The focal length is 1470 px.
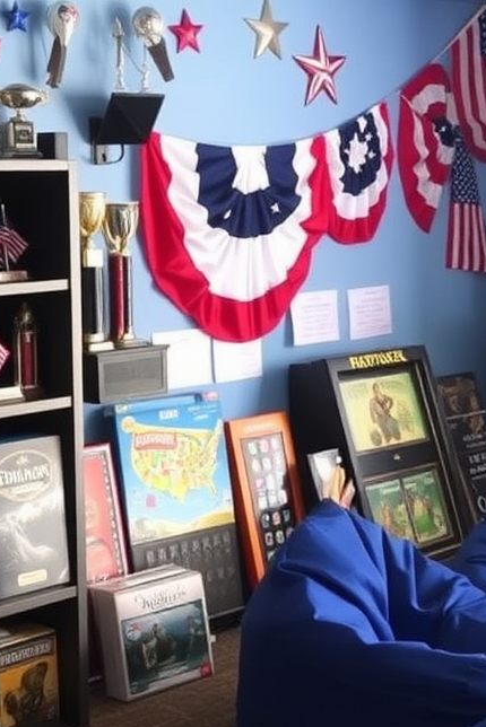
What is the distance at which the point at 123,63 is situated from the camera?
491cm

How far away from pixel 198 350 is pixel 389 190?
127 cm

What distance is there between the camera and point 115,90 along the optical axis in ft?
16.1

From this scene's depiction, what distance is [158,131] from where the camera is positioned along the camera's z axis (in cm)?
507

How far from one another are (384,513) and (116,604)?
58.6 inches

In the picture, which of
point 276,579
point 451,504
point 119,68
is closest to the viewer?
point 276,579

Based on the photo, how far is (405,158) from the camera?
611 centimetres

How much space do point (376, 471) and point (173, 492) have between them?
3.26 ft

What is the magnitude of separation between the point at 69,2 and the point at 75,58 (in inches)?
7.4

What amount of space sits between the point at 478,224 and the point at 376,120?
863mm

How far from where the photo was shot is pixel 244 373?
5.49 m

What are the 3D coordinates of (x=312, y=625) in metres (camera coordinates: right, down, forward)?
(0.18, 0.67, 3.77)

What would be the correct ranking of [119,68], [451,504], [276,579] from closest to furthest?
[276,579] → [119,68] → [451,504]

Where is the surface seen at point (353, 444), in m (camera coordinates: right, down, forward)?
(0.42, 0.31, 5.62)

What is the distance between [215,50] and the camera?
5266 millimetres

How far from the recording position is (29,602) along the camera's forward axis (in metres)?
4.20

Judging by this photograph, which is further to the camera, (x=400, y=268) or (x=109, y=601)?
(x=400, y=268)

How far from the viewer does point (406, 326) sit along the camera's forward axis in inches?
245

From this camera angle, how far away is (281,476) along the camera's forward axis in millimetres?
5516

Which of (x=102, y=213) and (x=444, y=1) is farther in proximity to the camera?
(x=444, y=1)

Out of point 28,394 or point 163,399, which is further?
point 163,399

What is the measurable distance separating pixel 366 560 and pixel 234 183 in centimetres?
166

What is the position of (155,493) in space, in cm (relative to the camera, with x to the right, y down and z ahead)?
(-30, 45, 505)
